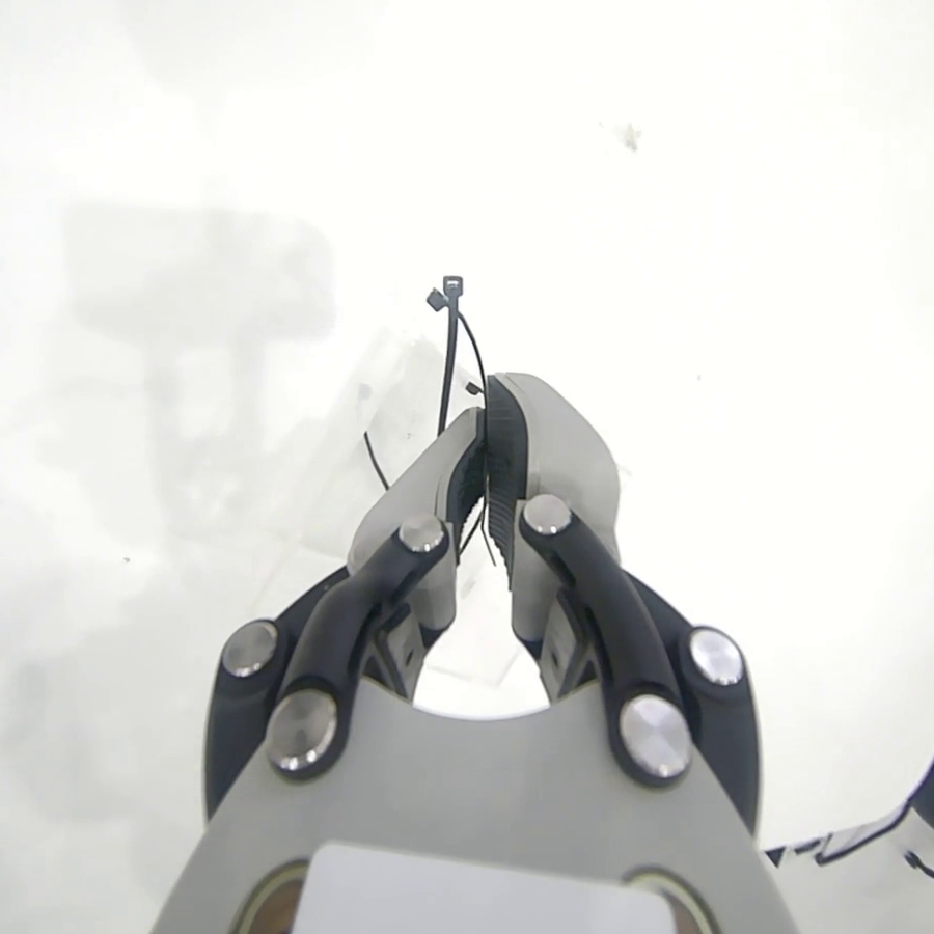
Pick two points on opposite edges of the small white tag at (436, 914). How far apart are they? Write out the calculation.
Real size ≈ 3.6 cm
Edge pixels: (297, 914), (671, 914)
Size in the image = 671 − 297 = 374 px
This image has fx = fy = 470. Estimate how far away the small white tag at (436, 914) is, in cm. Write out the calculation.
Depth = focal length × real size / size in the image = 470 × 3.6 / 374 = 4.5 cm
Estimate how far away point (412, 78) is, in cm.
14.6
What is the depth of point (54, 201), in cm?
12.7
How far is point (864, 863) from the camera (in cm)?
195.3
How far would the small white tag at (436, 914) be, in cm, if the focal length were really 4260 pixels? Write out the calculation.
Depth = focal length × real size / size in the image = 4260 × 3.6 / 374 = 41.0 cm
